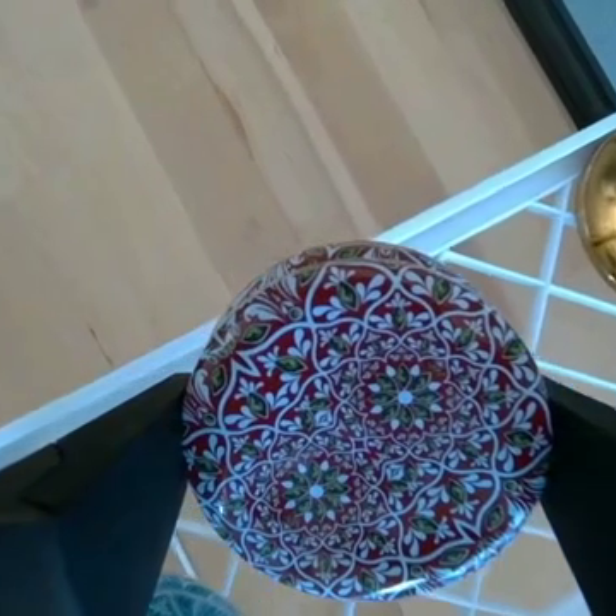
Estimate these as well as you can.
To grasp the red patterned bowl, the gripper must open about 0.058 metres.
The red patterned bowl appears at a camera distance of 0.088 metres.
